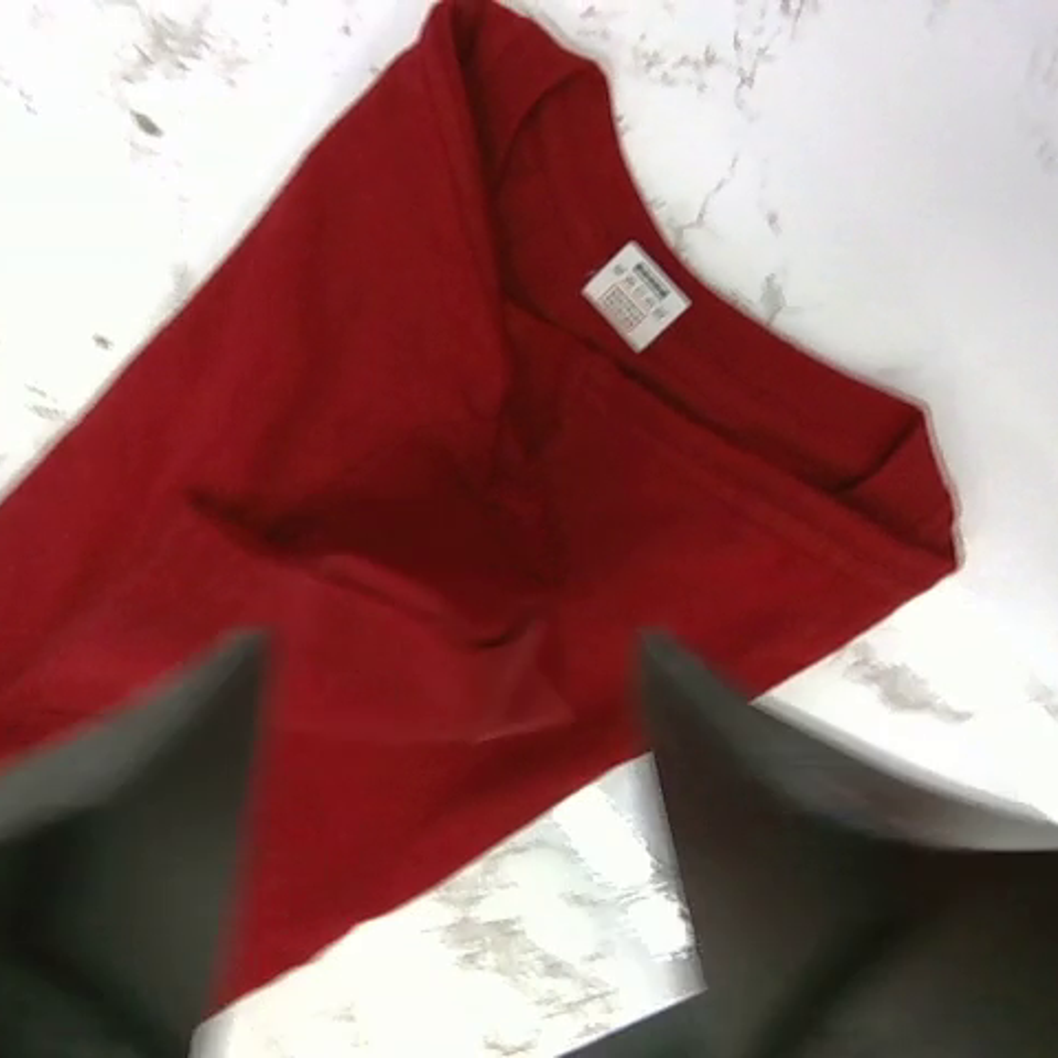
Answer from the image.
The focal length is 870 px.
Given a maximum jaw aperture of 38 millimeters, is the small white neck label too wide to be grasped between the jaws? Return a boolean.
false

Which side of the image would the small white neck label move toward on its way to the cloth seen at [389, 452], the left or the right?
left

